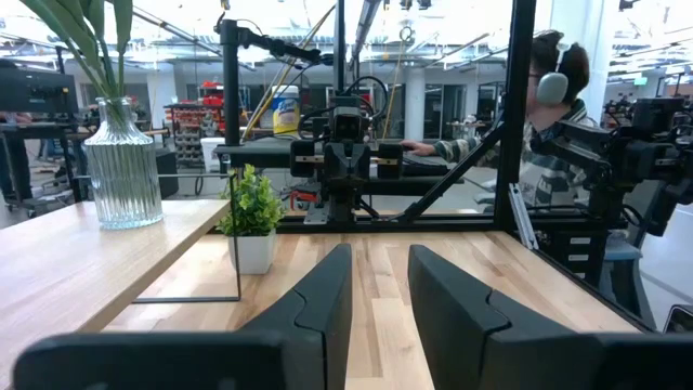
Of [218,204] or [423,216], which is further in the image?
[423,216]

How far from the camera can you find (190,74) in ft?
13.759

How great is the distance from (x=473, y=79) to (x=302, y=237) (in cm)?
403.5

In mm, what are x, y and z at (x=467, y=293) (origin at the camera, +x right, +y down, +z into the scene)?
(25, 20, 73)

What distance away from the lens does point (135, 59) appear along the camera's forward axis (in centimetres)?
411.8

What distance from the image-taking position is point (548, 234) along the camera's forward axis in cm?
83.2

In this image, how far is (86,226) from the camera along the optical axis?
377mm

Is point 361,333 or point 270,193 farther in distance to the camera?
point 270,193

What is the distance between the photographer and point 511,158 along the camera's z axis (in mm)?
754

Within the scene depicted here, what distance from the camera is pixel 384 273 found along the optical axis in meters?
0.581

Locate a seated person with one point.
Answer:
[558,98]

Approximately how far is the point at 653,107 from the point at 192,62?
14.857 feet

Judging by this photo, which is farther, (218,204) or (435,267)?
(218,204)

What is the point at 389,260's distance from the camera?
0.636 metres

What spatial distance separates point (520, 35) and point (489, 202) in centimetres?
36.2

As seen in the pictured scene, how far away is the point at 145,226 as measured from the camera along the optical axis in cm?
37.6

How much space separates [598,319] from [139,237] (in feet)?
1.825

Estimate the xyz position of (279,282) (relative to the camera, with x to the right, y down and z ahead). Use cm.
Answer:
(-11.3, 13.4, 56.5)
